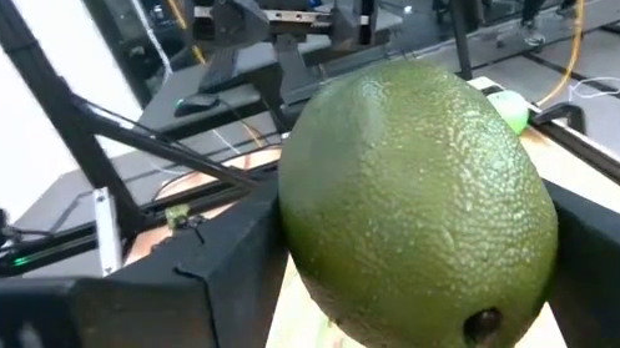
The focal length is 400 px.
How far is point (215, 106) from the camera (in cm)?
105.1
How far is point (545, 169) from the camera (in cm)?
59.7
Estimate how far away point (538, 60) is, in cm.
316.6
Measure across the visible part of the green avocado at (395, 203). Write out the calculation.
True size ~ 5.7 cm
Opposite edges: (280, 203), (553, 203)
Size in the image = 553 - 280 = 273 px
